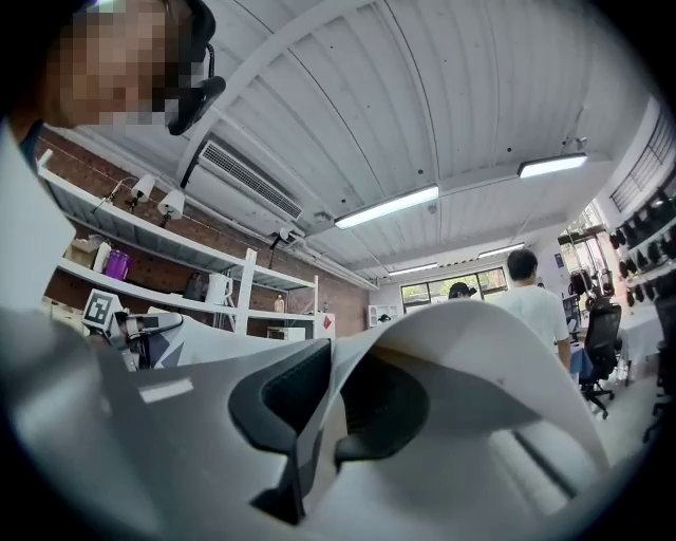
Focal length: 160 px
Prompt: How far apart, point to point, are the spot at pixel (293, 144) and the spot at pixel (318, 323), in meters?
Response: Approx. 2.094 meters.

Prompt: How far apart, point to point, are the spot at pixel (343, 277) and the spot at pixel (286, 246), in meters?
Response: Approx. 1.985 meters.

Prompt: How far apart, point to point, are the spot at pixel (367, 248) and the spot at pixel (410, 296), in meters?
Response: Approx. 2.955 meters.

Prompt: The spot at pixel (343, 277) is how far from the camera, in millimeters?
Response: Approx. 4086 millimeters.

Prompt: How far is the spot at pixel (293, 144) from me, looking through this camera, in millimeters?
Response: Approx. 1313 millimeters.

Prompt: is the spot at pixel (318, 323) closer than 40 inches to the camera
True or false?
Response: False.

